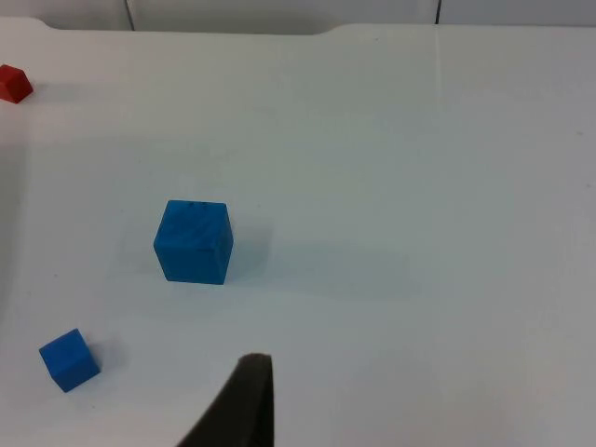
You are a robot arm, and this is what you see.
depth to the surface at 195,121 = 24.1 inches
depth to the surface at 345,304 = 17.9 inches
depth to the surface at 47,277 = 19.1 inches
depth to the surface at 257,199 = 21.0 inches
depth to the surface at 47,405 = 16.2 inches
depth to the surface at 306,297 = 18.1 inches
